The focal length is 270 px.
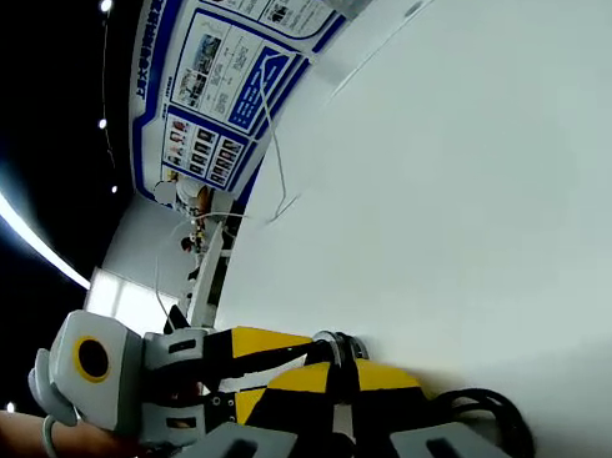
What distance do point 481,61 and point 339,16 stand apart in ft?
6.81

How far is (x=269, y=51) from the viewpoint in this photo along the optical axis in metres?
1.89

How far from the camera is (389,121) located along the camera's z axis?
0.21 meters

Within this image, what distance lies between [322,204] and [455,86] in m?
0.17

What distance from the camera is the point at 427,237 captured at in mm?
126

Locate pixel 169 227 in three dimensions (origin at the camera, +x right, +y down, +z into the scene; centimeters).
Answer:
(-250.4, -4.0, 436.5)

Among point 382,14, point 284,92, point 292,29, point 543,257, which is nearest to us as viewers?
point 543,257

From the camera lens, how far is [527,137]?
0.275ft

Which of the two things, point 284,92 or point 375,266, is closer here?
point 375,266

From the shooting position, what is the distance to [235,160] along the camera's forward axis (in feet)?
10.53

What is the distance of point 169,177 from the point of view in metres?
3.77

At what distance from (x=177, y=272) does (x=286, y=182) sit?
443.0 centimetres

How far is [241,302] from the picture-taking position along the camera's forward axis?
0.45 m

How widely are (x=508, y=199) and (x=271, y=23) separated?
2304 mm

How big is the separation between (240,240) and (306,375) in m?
0.63

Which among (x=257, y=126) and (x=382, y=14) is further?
(x=257, y=126)

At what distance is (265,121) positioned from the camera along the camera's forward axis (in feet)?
8.57

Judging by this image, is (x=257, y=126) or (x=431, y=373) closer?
(x=431, y=373)

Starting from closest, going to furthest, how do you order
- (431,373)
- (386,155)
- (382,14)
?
1. (431,373)
2. (386,155)
3. (382,14)

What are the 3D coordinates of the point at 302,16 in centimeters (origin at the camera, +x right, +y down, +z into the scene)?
(-9.3, -165.5, 157.5)

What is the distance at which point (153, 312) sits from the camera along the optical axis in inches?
151.41

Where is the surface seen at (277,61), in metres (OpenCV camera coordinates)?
(-0.292, -1.459, 1.977)

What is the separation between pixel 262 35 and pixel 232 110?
93.1 cm
